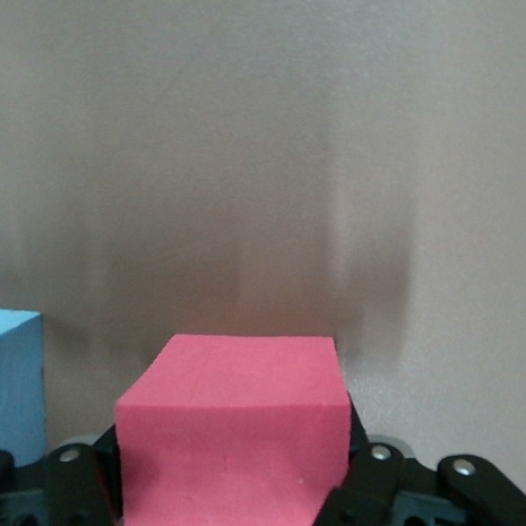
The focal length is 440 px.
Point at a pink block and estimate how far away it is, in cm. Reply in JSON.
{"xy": [233, 427], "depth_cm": 10.8}
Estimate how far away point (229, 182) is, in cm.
15.8
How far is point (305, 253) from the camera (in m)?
0.161
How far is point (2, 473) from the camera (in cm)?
10.1
